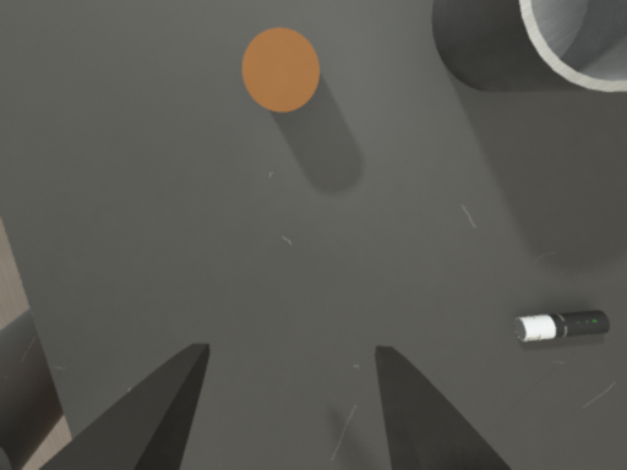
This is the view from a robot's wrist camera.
I want to know how far pixel (54, 218) is from the camera. Reply in plain English.
Pixel (54, 218) sits about 20.8 centimeters away.
Work out how far the battery located at (561, 324) is from the camera's viewpoint. Reply in plain English.
Depth: 22.2 centimeters.
Out of the cylinder located at (281, 70) and pixel (112, 252), which is closer in? Reply in plain English.
The cylinder located at (281, 70) is closer.
